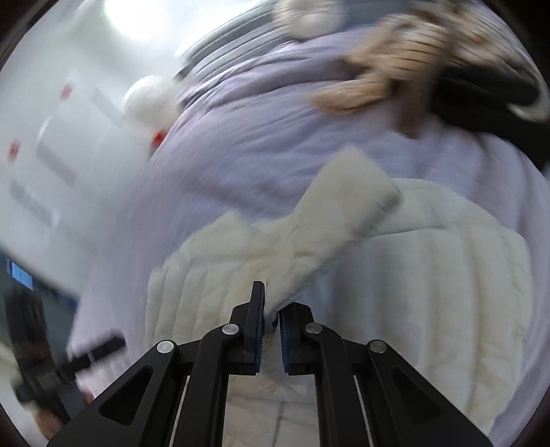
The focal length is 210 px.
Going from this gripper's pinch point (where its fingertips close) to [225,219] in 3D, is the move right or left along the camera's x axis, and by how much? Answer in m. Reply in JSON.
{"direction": "left", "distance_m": 0.066}

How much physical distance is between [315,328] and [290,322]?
0.013 metres

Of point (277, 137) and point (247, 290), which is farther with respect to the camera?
point (277, 137)

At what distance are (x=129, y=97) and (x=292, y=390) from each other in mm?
2152

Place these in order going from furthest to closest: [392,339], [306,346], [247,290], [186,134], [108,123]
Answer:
[108,123] → [186,134] → [247,290] → [392,339] → [306,346]

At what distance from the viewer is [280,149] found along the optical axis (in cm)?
36.4

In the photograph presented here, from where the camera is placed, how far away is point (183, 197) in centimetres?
47.1

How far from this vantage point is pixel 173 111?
1553 mm

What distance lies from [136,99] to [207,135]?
138.8cm

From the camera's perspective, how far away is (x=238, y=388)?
15.3 cm

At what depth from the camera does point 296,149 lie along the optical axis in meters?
0.345

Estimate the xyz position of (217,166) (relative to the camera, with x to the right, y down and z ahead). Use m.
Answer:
(-0.114, -0.152, 0.444)

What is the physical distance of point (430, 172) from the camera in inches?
7.94

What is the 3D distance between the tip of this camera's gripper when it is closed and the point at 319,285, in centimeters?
6.1

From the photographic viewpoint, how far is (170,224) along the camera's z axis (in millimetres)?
434

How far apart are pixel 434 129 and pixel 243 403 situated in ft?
1.414

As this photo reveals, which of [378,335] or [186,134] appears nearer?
[378,335]

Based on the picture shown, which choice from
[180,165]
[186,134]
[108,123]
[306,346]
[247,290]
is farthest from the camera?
[108,123]

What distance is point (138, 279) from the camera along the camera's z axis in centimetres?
39.0

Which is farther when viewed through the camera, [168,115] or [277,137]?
[168,115]

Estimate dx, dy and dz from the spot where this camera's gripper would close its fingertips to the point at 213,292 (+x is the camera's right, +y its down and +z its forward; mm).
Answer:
(-62, 26, 93)

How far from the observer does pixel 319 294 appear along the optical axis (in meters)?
0.169

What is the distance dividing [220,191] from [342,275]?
1.000 feet

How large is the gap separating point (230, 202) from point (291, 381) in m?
0.299

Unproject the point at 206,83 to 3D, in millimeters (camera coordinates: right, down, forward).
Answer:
(-373, -912, 988)

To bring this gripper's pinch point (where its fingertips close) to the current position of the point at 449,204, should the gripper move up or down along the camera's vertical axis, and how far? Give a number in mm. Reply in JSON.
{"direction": "up", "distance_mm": 66}

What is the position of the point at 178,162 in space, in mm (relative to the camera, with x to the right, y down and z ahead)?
(-310, -252, 656)
